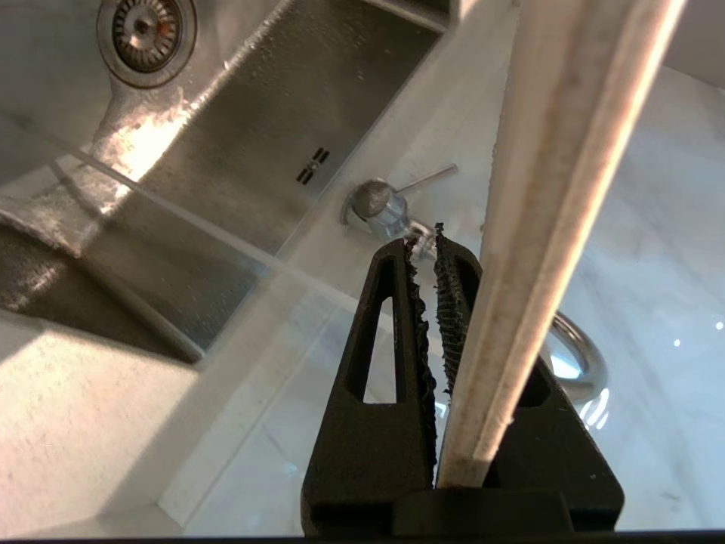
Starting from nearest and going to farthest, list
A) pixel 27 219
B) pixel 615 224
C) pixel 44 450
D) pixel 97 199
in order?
pixel 44 450
pixel 27 219
pixel 97 199
pixel 615 224

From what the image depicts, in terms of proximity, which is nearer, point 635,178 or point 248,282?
point 248,282

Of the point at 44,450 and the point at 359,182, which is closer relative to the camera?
the point at 44,450

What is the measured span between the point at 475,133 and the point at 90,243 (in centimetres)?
49.5

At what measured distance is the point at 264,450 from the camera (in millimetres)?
570

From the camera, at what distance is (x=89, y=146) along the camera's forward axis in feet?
1.650

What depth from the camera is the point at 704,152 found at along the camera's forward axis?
61.5cm

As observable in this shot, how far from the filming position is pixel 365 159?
566mm

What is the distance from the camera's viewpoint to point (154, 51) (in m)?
0.512

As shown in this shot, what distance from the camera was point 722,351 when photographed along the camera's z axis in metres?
0.531

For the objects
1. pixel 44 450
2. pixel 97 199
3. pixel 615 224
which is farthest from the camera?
pixel 615 224

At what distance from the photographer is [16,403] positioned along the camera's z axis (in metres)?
0.308

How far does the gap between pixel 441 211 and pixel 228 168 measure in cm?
26.6

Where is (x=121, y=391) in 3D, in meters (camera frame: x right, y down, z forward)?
(-0.192, 0.096, 0.393)

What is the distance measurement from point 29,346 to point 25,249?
0.239m

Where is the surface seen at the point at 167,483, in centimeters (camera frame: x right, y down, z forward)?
(-21.9, 23.7, 54.8)

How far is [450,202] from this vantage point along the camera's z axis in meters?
0.629

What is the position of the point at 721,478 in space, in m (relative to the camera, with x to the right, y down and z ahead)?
(0.374, 0.215, 0.488)

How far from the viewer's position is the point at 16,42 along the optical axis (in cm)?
40.1

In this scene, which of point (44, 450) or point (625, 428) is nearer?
point (44, 450)

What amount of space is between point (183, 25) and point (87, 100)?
13.1 centimetres

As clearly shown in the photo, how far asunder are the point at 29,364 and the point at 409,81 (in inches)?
18.78

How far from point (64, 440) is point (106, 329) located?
0.440ft
